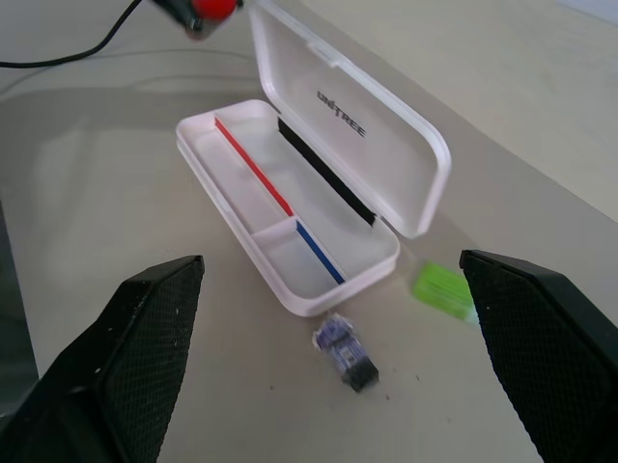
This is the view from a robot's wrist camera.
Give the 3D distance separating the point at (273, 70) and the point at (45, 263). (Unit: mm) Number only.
200

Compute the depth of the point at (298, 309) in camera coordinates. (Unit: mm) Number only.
210

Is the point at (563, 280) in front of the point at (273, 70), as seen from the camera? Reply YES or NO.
YES

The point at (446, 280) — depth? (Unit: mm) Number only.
221

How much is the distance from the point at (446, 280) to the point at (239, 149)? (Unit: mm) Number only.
169

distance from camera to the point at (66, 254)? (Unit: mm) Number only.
230

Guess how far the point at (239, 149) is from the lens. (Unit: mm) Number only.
282

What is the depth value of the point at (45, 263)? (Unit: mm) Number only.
225

